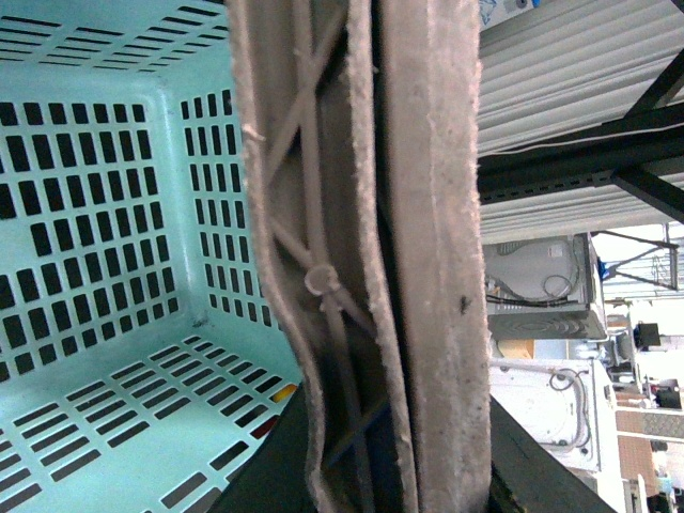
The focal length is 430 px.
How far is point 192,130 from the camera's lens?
0.320 metres

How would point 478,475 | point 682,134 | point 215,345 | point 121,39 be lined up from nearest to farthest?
1. point 478,475
2. point 121,39
3. point 215,345
4. point 682,134

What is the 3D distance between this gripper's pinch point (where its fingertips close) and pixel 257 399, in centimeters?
22.4

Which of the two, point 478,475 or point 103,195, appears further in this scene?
point 103,195

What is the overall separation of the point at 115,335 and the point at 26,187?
0.401 ft

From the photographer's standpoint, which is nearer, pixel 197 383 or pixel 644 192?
pixel 197 383

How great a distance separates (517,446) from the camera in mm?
73

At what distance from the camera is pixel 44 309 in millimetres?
289

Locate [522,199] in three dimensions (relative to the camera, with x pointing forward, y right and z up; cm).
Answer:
(78.0, 33.1, 11.3)

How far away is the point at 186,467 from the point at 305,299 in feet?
0.741

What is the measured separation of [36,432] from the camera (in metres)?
0.270

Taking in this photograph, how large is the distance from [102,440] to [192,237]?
161 mm

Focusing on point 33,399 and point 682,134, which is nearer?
point 33,399

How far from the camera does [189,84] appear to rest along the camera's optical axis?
1.008 ft

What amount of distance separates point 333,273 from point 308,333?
0.039 ft

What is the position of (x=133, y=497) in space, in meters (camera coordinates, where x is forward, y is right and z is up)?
(0.231, -0.114, -0.129)

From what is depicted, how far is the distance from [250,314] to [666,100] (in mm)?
737

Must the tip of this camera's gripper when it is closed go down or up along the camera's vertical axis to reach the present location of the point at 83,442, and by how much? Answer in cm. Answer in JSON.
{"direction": "down", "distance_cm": 9.3}

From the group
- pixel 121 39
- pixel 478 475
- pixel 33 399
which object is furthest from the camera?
pixel 33 399

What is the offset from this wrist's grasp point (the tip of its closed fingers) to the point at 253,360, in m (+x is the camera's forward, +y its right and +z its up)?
(0.239, -0.079, -0.058)

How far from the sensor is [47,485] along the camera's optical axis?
0.768ft

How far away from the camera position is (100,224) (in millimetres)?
310

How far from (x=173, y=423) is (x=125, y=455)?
3.3cm

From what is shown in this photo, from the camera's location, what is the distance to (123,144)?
312 millimetres

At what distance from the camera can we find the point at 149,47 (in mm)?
259

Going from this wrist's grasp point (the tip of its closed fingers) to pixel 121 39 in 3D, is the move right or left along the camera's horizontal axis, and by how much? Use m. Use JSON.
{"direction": "left", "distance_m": 0.135}

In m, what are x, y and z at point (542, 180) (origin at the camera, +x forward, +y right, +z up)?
(0.727, 0.344, 0.139)
